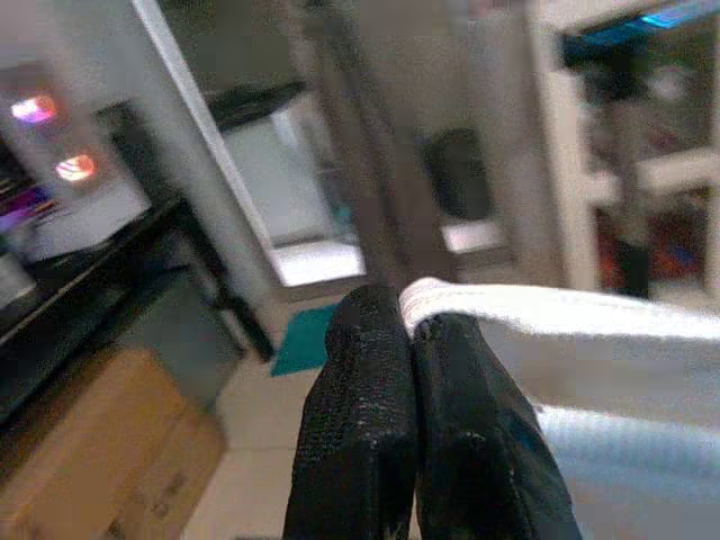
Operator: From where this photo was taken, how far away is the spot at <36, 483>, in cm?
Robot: 92.3 cm
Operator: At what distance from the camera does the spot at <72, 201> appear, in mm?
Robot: 1041 mm
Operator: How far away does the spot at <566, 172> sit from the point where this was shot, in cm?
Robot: 98.5 cm
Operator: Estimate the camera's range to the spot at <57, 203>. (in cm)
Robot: 105.5 cm
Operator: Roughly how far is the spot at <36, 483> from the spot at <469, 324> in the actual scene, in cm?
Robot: 116.9 cm
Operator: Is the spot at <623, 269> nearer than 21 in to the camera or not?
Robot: yes
